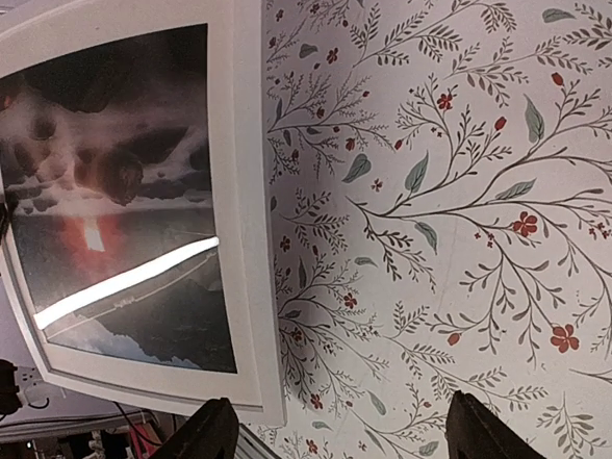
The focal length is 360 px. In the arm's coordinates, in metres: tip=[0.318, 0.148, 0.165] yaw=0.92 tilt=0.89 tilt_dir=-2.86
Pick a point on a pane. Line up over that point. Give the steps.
Pane: at (105, 156)
Going straight down, the gripper lands at: (513, 320)
Gap right in the picture ~ -0.223 m
Gap up in the picture ~ 0.127 m
Picture right, in the arm's axes = (cos(yaw), sin(yaw)) = (cos(0.92), sin(0.92)) = (0.606, 0.796)
Picture up, in the arm's axes = (-sin(yaw), cos(yaw)) = (-0.796, 0.606)
Move = gap right * picture right + gap up * picture up = -0.223 * (0.606, 0.796) + 0.127 * (-0.796, 0.606) = (-0.236, -0.101) m
New position = tip + move = (0.318, 0.148) + (-0.236, -0.101) = (0.082, 0.047) m
Length of the move = sqrt((-0.236)**2 + (-0.101)**2) = 0.257 m
Lined up to begin with (within 0.02 m)? 0.257 >= 0.02, so no
